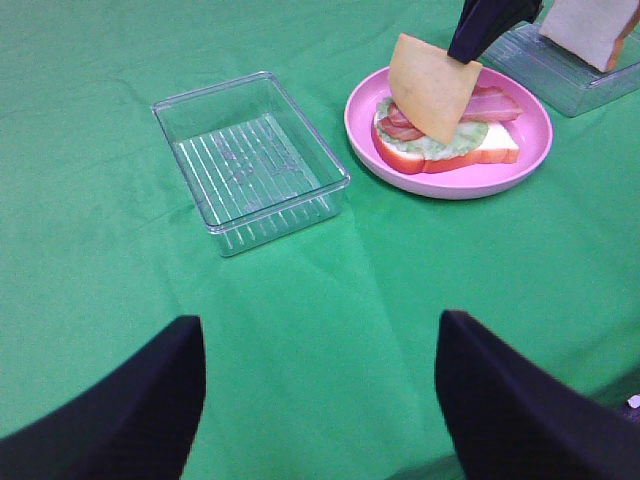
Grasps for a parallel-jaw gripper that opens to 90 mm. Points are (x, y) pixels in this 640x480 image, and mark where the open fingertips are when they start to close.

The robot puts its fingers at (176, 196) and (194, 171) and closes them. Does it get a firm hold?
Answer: No

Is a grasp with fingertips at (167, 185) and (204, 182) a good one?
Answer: Yes

